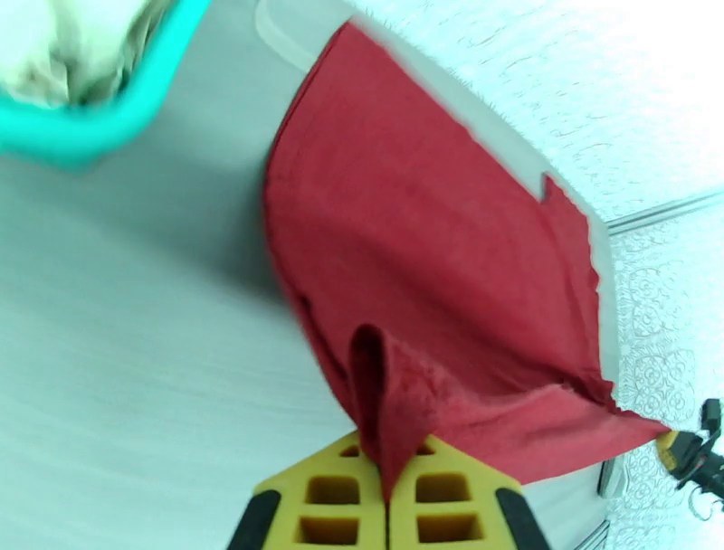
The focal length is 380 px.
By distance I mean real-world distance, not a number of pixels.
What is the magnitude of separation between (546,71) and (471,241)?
0.283m

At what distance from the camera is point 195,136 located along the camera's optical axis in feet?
0.759

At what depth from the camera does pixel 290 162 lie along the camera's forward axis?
27.6 centimetres

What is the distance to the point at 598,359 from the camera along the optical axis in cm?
58.8

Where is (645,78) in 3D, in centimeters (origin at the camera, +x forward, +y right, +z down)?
(37.9, 39.9, -28.1)

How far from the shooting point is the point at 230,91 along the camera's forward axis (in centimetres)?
25.4

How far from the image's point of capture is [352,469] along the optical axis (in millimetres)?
69

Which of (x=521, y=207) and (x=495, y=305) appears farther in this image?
(x=521, y=207)

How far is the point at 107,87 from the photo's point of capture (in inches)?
5.40

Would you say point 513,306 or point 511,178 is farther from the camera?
point 511,178

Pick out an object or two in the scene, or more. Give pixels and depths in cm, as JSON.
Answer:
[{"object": "red shirt", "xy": [434, 262], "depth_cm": 35.2}]

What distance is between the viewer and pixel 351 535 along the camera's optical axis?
0.057m

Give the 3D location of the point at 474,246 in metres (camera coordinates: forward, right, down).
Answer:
(0.400, 0.110, -0.026)

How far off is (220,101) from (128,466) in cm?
25.6

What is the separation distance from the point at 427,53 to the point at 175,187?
1.247 ft

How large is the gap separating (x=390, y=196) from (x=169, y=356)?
0.746 feet

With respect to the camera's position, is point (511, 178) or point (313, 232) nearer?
point (313, 232)

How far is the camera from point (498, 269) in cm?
42.0
